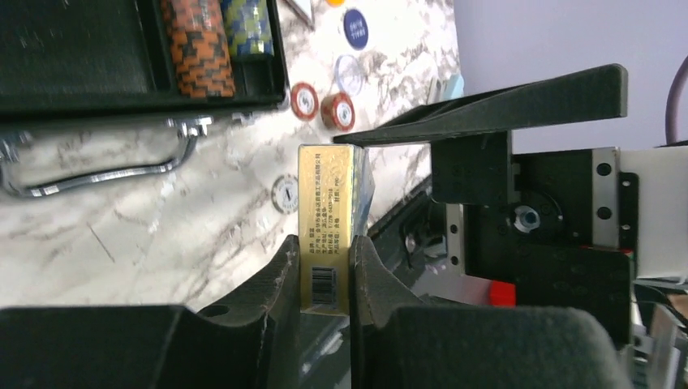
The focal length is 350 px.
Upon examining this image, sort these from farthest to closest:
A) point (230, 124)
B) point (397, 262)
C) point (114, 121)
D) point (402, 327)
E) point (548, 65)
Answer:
point (548, 65)
point (397, 262)
point (230, 124)
point (114, 121)
point (402, 327)

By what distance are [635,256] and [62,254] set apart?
31.2cm

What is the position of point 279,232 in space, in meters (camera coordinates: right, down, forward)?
(-0.068, 0.034, 0.353)

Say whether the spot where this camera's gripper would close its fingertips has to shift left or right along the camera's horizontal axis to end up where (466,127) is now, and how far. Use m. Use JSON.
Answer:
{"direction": "right", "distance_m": 0.062}

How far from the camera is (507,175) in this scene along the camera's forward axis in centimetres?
18.4

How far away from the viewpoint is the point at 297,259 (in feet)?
0.39

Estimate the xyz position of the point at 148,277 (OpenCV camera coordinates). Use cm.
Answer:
(-14.4, 5.8, 25.4)

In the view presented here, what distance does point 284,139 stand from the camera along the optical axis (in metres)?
0.35

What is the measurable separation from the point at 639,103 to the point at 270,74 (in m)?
0.66

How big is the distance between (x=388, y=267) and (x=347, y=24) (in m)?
0.33

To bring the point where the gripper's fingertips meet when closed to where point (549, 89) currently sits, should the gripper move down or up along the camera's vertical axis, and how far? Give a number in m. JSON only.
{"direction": "up", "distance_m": 0.066}

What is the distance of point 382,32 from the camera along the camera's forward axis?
0.49m

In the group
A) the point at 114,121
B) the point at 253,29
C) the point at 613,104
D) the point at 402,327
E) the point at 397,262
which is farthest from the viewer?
the point at 397,262

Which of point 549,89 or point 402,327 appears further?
point 549,89

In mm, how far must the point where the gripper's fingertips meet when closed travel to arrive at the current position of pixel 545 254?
110

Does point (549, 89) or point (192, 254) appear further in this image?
point (192, 254)

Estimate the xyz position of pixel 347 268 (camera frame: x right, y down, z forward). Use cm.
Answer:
(0.0, 2.6, 12.8)

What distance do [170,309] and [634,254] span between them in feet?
0.64

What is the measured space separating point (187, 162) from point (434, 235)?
44.5 centimetres

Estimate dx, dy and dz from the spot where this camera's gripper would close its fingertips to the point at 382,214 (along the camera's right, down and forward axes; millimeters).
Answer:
(58, 4, 357)

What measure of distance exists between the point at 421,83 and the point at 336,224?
52.0 centimetres

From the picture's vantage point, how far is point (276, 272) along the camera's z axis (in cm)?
9.9

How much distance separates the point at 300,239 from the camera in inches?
5.15

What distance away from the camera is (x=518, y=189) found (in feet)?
0.64

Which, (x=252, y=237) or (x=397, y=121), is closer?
(x=397, y=121)

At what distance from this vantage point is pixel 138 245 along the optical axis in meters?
0.25

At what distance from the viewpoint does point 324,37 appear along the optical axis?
396 millimetres
